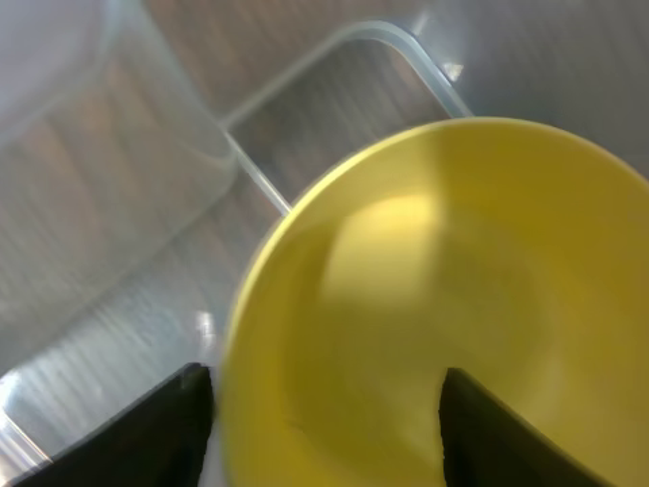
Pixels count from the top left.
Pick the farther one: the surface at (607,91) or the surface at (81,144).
The surface at (607,91)
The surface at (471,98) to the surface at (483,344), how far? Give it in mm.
About 84mm
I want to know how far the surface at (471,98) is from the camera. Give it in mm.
About 152mm
